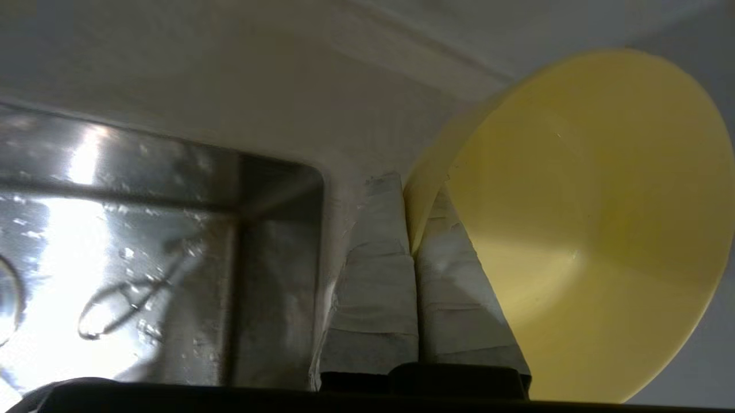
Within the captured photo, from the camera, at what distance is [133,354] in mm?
399
